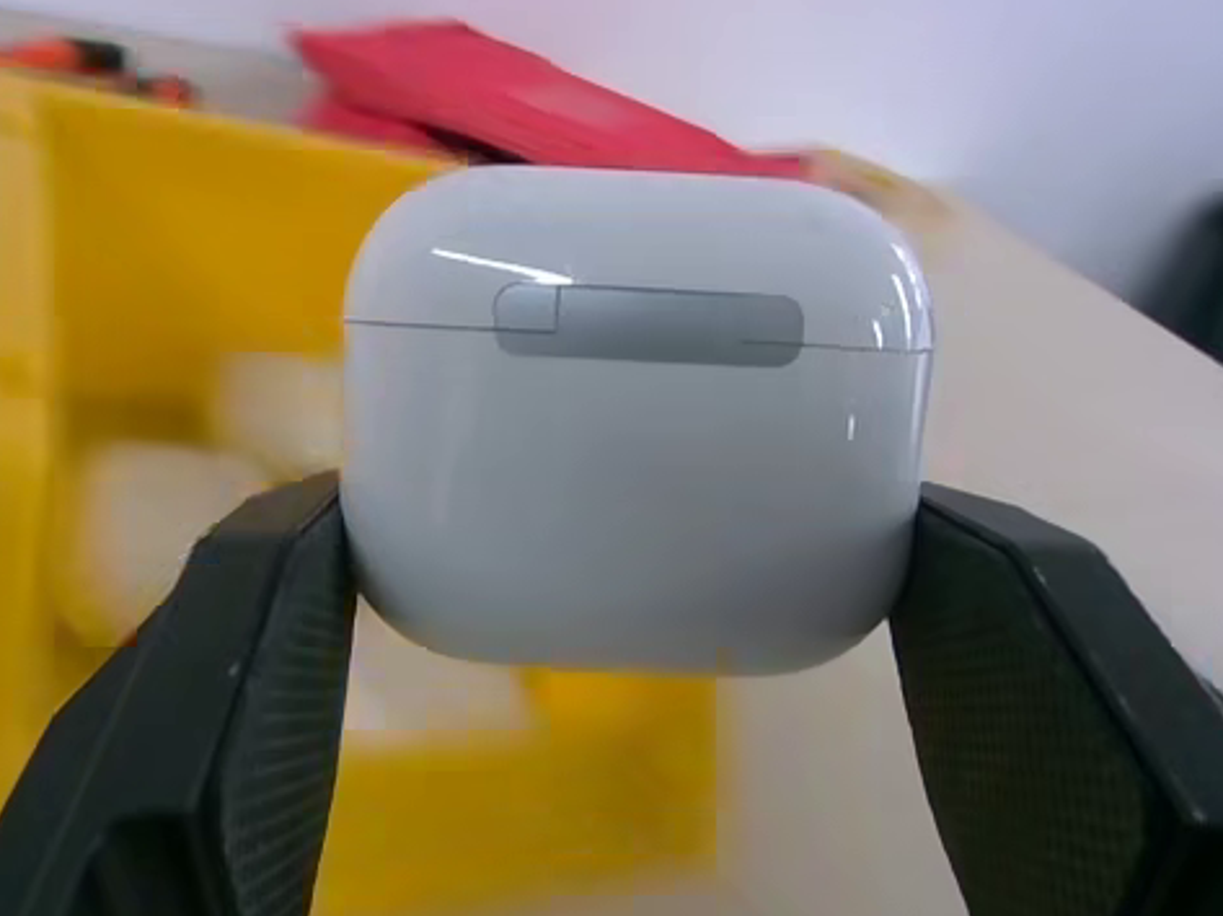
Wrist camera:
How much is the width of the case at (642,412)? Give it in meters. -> I'd estimate 0.049 m.
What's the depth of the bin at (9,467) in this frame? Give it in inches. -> 5.7 in, roughly.
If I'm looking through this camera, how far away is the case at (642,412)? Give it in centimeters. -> Approximately 8.5 cm.
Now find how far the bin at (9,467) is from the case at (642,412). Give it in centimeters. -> It comes to 10.3 cm.
